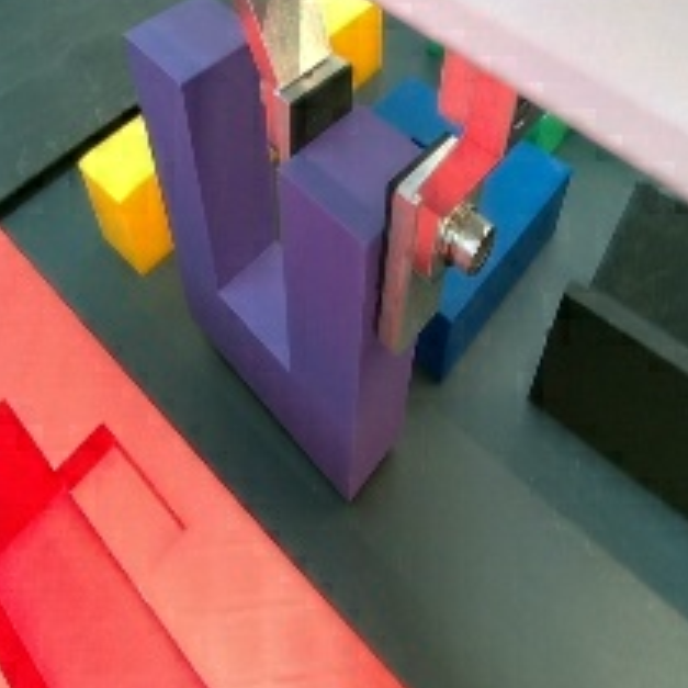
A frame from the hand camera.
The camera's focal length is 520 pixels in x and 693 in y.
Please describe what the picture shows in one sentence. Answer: A gripper with red and metallic parts is positioned around a purple U-shaped block on a dark grey surface, with yellow and blue blocks nearby and a red board in the corner.
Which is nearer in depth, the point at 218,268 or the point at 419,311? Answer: the point at 419,311
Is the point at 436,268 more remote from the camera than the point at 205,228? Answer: no
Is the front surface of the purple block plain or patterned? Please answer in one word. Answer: Plain
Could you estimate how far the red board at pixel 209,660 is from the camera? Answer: 120 mm
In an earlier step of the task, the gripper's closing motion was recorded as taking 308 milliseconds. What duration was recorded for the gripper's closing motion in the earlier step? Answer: 308 milliseconds
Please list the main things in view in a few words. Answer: Purple U-shaped block, blue block, yellow blocks, gripper, red board
